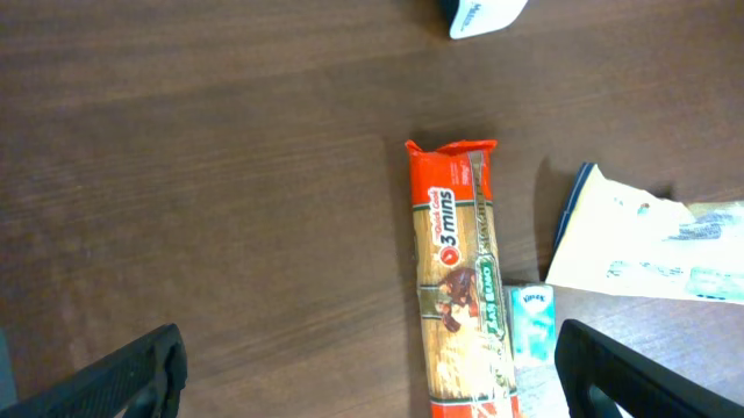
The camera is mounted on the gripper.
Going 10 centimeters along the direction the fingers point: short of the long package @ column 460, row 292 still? yes
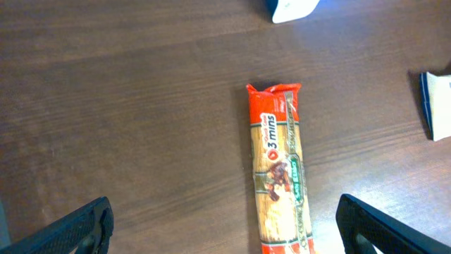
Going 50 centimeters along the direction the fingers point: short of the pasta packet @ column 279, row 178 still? no
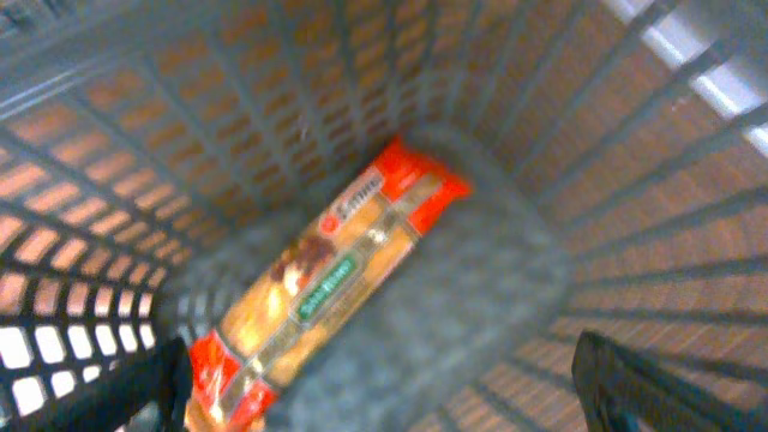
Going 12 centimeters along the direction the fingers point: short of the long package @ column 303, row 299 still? yes
